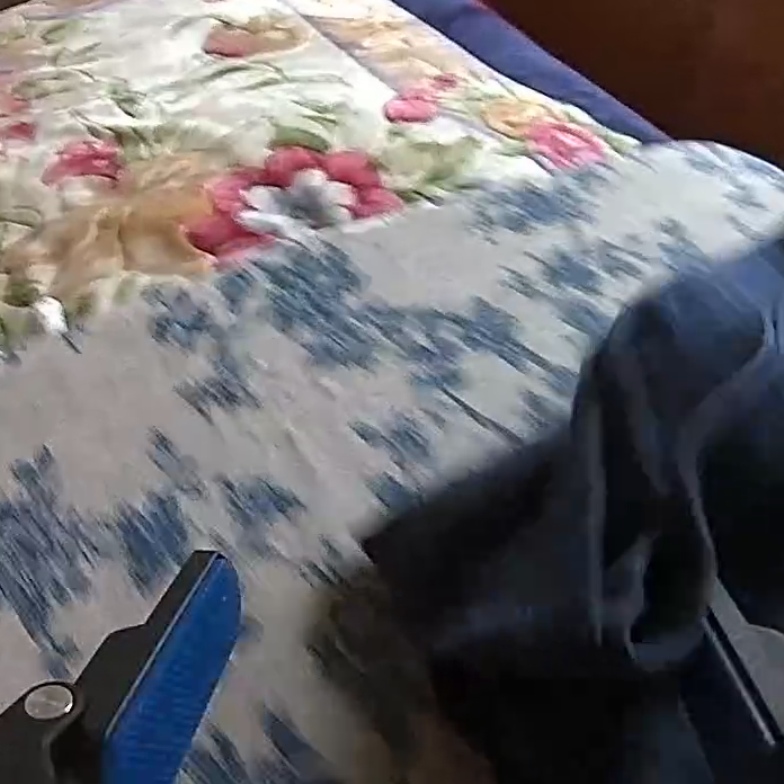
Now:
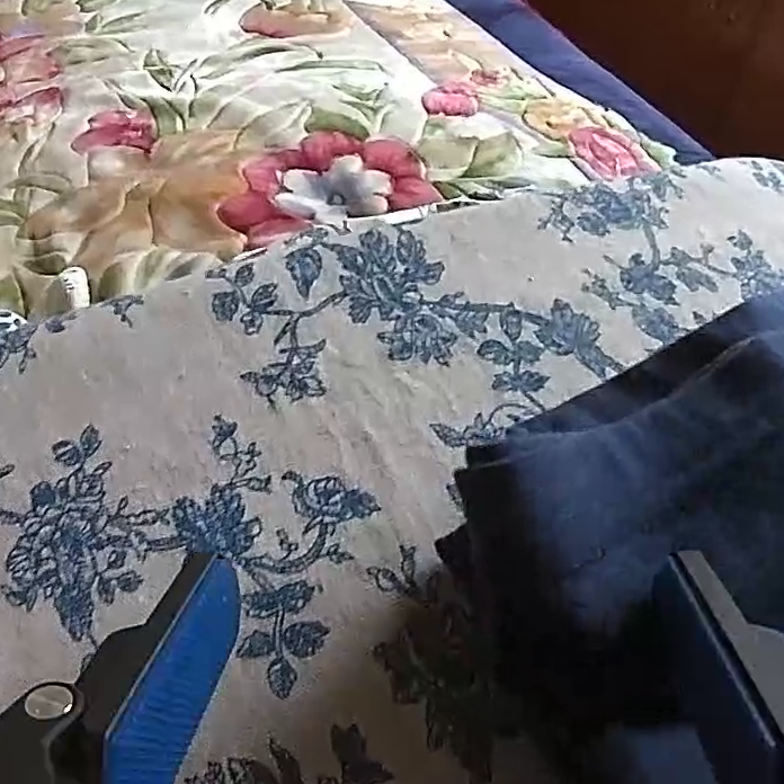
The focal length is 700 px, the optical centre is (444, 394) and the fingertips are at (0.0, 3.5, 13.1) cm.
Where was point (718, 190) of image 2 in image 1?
[647, 179]
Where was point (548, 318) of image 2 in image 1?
[467, 316]
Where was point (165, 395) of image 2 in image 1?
[105, 413]
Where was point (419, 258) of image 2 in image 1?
[341, 268]
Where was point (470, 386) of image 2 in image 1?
[390, 388]
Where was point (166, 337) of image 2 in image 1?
[103, 359]
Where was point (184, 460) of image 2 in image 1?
[126, 472]
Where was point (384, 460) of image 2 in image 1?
[308, 461]
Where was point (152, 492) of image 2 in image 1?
[100, 504]
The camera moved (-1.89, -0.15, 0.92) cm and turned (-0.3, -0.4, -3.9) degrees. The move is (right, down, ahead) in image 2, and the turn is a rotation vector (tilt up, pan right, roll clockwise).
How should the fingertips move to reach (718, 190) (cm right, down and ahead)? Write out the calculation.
In image 1: (647, 179)
Lens distortion: too large to triangulate
Estimated depth ≈ 24.9 cm
Right of the camera ≈ 10.6 cm
Down from the camera ≈ -7.9 cm
Offset = (right, down, depth) - fingertips = (10.6, -7.9, 24.9) - (0.0, 3.5, 13.1) = (10.6, -11.4, 11.8) cm
Between the fingers? no
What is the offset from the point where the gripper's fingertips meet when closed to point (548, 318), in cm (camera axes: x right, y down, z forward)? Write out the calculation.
In image 1: (467, 316)
Lens distortion: small
Corrected for the turn = (467, 316) rotated by (0.3, 0.4, 3.9) degrees = (477, 314)
Shift in x = 477 - 548 = -71 px
Pixels from centre = 477 - 444 = 33 px
Depth = (focal length * move right - pixels from centre * move ahead) / shift = (700 * (-1.89) - 33 * 0.92) / (-71) = (-1323 - 30.36) / (-71) = -1353.36 / (-71) = 19.1 cm
Right of the camera = (x - centre x) * depth / focal length = (548 - 444) * 19.1 / 700 = 2.8 cm
Down from the camera = (y - centre y) * depth / focal length = (318 - 394) * 19.1 / 700 = -2.1 cm
Offset = (right, down, depth) - fingertips = (2.8, -2.1, 19.1) - (0.0, 3.5, 13.1) = (2.8, -5.6, 6.0) cm
Between the fingers? no
